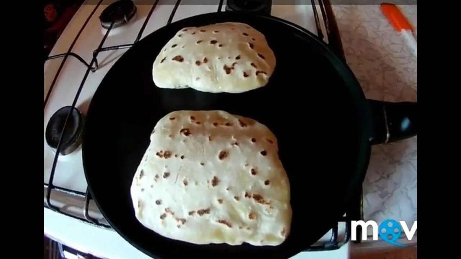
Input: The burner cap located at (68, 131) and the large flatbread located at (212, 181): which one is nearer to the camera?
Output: the large flatbread
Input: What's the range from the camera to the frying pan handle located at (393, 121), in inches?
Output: approx. 27.9 inches
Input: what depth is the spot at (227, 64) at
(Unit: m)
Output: approx. 0.750 metres
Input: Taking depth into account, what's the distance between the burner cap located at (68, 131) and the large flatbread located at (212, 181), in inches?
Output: approx. 8.2 inches
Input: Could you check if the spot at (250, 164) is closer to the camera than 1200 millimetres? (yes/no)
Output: yes
